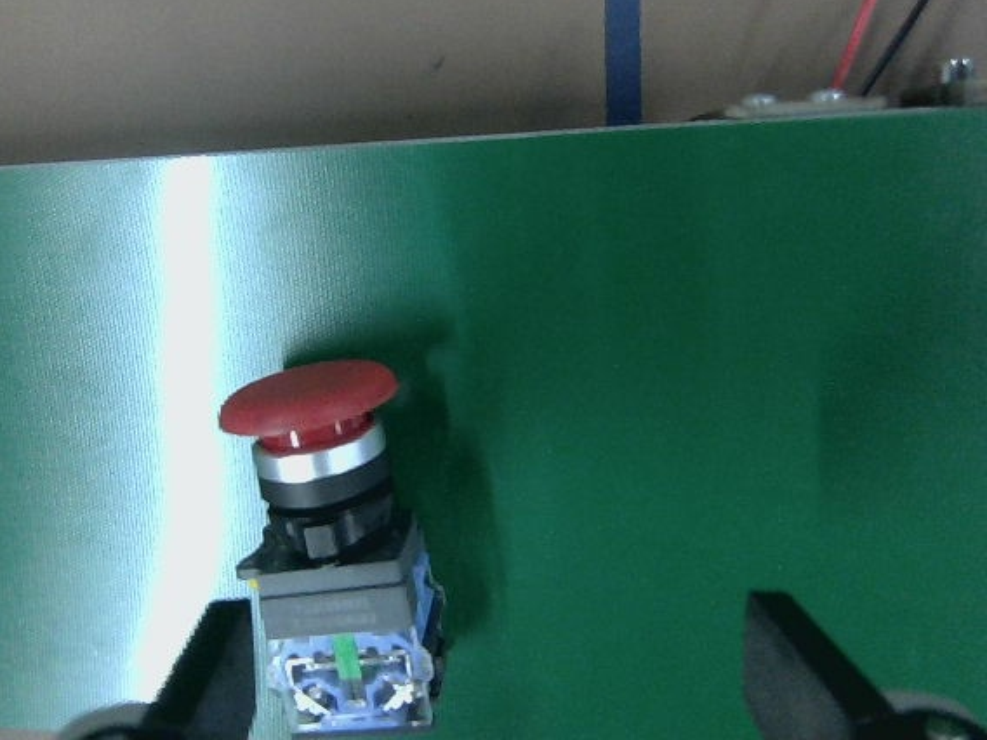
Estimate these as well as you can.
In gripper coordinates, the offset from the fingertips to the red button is 38 mm to the left, 40 mm up and 5 mm forward.
